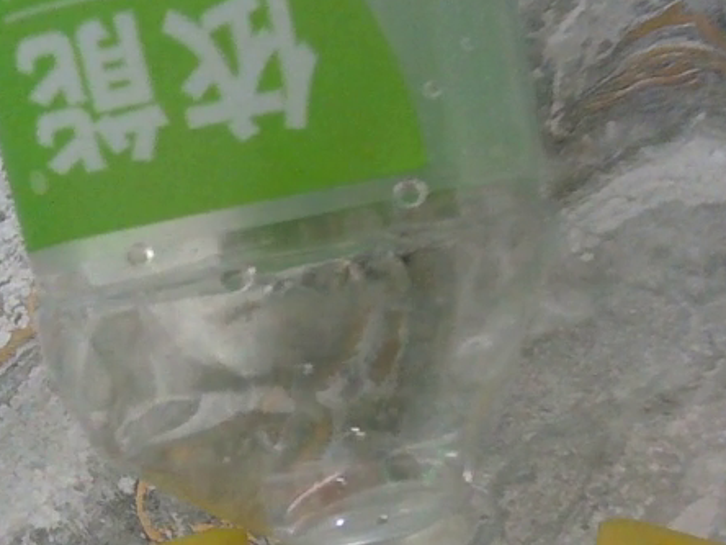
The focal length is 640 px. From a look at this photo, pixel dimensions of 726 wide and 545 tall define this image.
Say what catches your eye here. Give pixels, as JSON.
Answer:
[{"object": "green-labelled bottle", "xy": [268, 247]}]

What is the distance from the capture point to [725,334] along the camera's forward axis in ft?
0.363

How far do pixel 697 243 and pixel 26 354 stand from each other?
124 millimetres

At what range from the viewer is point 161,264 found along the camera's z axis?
0.066 m

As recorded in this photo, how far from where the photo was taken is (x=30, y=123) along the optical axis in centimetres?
6.4

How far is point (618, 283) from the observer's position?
0.366ft

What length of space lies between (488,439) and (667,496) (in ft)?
0.119

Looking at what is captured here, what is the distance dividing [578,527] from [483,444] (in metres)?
0.026

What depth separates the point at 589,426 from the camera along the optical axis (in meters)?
0.114

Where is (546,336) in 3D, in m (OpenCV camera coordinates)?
(0.033, 0.012, 0.113)

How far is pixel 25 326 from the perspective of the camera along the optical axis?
0.399 ft

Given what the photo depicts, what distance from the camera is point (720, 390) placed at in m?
0.111

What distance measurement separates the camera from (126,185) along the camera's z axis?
0.063 m

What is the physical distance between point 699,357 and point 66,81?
0.107 m

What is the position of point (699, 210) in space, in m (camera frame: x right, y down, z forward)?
(0.060, -0.011, 0.109)
